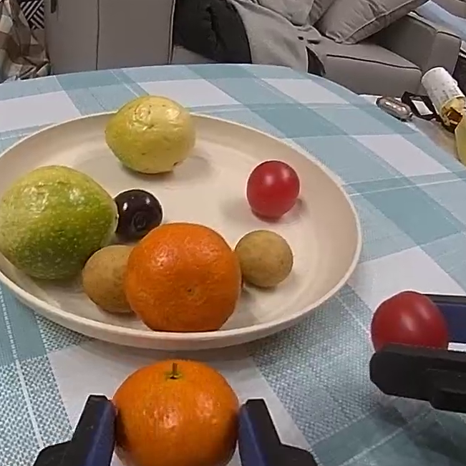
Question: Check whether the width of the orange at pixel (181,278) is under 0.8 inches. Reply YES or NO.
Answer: NO

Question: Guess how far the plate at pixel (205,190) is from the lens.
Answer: 0.257 metres

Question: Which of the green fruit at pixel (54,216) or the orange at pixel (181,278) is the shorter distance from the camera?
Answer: the orange

